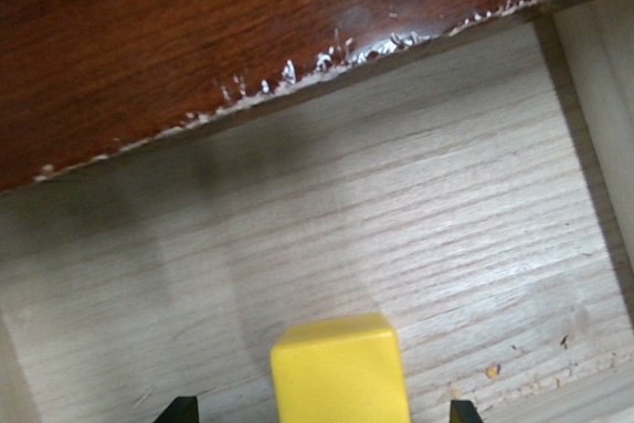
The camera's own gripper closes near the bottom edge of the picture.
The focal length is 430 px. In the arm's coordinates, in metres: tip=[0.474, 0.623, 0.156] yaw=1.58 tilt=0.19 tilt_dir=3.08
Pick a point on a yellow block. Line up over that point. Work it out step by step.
Yellow block: at (337, 368)
Where the gripper would land: (328, 410)
Error right in the image ≈ 0.003 m
Error up in the image ≈ 0.016 m
Image right, in the arm's axes = (cos(yaw), sin(yaw)) = (cos(1.58), sin(1.58)) = (-0.009, 1.000)
Image up, in the arm's axes = (-sin(yaw), cos(yaw)) = (-1.000, -0.009)
Move = error right × image right + error up × image up = 0.003 × (-0.009, 1.000) + 0.016 × (-1.000, -0.009) = (-0.016, 0.003) m
New position = tip + move = (0.474, 0.623) + (-0.016, 0.003) = (0.458, 0.626) m
Length of the move = √((-0.016)² + 0.003²) = 0.016 m
Lined up before the move (within 0.02 m)? 0.016 < 0.02, so yes
